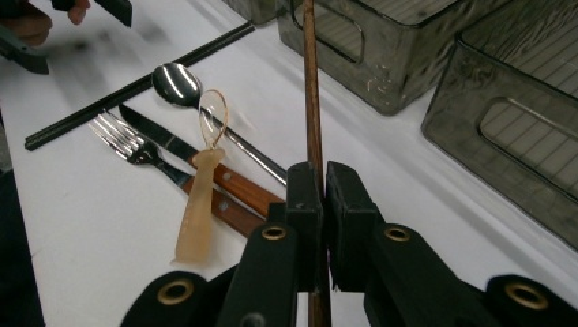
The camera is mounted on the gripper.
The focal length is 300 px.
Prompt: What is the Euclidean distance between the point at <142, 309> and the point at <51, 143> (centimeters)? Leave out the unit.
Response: 28.0

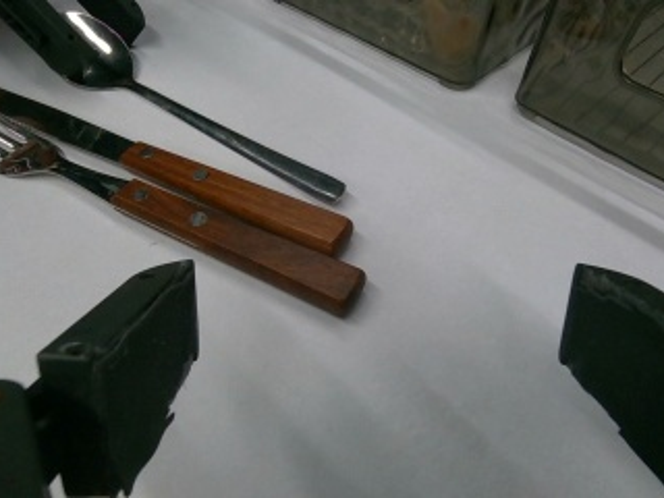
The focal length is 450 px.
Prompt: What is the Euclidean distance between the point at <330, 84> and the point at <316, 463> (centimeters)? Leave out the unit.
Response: 17.1

